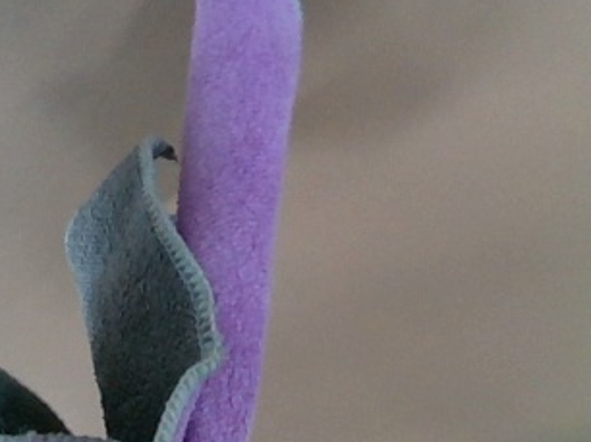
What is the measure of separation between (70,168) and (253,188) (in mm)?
190

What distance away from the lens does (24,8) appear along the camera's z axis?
0.944 feet

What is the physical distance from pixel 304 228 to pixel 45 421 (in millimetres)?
228

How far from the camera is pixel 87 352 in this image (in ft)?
1.482

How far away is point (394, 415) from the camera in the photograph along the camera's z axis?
20.85 inches

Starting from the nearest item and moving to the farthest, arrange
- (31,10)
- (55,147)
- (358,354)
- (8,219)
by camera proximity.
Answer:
1. (31,10)
2. (55,147)
3. (8,219)
4. (358,354)

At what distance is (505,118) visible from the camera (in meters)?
0.346

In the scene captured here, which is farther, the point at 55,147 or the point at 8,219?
the point at 8,219

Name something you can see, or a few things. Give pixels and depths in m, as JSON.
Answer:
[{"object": "towel", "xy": [215, 323], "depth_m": 0.159}]

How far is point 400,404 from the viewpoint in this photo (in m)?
0.517

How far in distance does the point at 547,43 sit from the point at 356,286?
0.162 m

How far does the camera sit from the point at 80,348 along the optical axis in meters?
0.448

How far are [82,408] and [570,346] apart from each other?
1.047 ft

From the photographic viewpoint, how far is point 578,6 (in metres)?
0.309

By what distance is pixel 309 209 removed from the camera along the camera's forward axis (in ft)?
1.237

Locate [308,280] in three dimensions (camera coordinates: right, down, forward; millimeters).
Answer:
(6, 33, 417)

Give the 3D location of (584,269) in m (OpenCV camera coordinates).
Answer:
(0.153, 0.027, 0.425)

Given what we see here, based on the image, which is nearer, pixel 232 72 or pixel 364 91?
pixel 232 72
